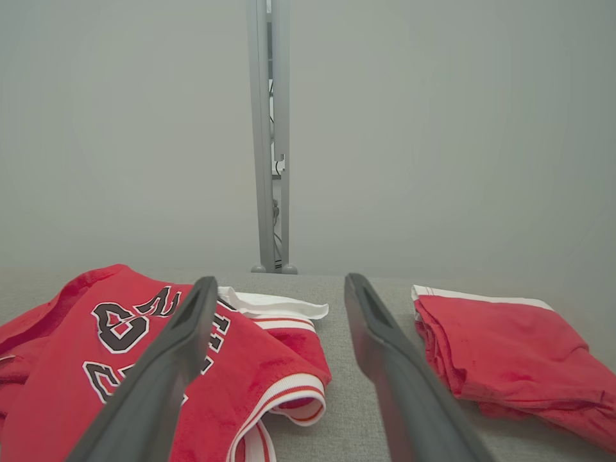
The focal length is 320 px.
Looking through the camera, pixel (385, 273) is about 76.0 centimeters away.
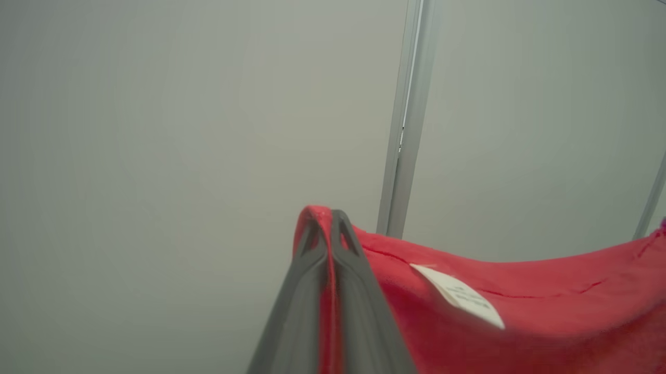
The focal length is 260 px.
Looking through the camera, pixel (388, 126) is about 56.0 centimeters away.
